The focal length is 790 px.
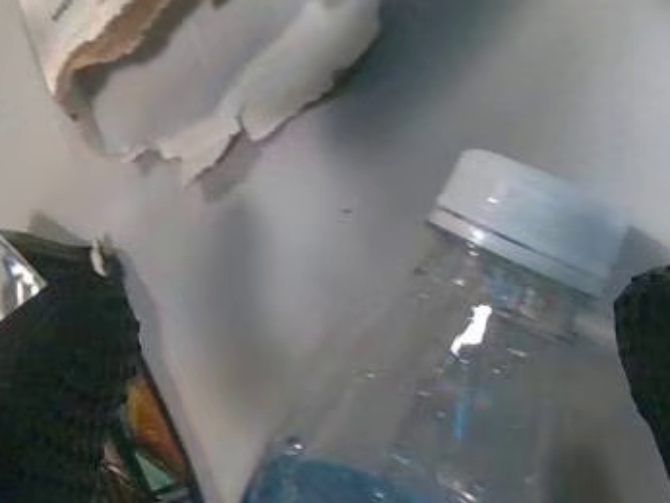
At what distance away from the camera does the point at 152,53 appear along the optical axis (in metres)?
0.18

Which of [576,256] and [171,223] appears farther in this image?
[171,223]

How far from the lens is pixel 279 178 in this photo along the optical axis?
0.17 metres

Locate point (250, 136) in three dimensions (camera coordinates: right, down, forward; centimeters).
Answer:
(-1.9, -2.5, 17.3)

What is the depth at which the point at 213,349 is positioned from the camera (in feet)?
0.63

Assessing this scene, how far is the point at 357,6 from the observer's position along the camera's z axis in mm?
152

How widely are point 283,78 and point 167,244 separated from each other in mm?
57

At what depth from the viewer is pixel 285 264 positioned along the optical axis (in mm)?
175

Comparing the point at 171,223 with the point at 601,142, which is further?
the point at 171,223

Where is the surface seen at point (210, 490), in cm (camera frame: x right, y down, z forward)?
(-3.1, 6.0, 19.5)

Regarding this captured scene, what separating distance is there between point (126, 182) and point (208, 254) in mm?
35

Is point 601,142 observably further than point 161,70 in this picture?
No

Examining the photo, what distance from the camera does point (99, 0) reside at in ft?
0.58

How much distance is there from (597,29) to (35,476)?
0.11m

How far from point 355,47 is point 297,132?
0.02 m

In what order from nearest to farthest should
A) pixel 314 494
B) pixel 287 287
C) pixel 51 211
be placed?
pixel 314 494, pixel 287 287, pixel 51 211

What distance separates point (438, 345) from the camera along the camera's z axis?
12.6 cm

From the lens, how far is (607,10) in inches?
5.23

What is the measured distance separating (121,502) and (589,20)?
13.9 centimetres

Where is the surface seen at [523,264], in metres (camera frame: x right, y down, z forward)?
(0.028, 0.002, 0.117)

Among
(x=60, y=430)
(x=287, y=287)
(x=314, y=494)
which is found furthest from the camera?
(x=287, y=287)

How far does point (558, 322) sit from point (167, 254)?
10.7cm

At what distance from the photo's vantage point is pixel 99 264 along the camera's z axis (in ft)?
0.66
